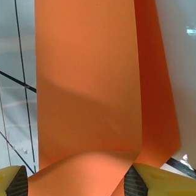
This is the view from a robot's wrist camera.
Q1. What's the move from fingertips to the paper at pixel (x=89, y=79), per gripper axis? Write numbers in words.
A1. right: zero inches, up: one inch, forward: two inches

